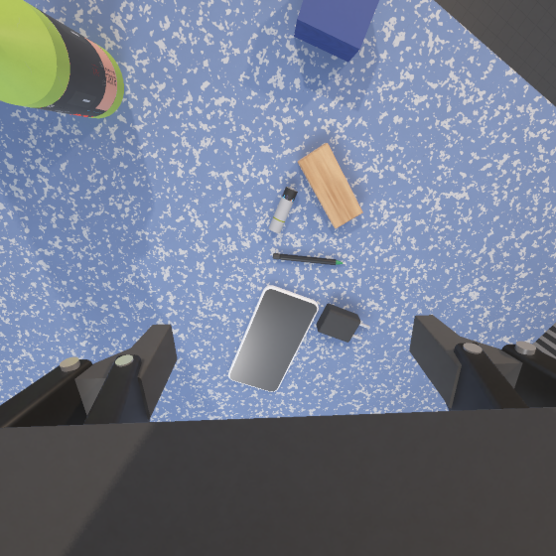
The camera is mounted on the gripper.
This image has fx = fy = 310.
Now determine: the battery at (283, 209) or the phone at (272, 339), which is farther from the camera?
The phone.
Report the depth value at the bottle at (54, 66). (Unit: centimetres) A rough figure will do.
Roughly 21 cm.
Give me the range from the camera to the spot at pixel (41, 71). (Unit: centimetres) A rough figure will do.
Roughly 21 cm.
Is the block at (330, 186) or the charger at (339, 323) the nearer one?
The block.
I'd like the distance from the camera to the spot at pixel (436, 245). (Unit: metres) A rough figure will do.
Roughly 0.37 m.
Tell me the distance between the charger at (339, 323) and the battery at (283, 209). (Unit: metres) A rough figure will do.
Roughly 0.16 m.
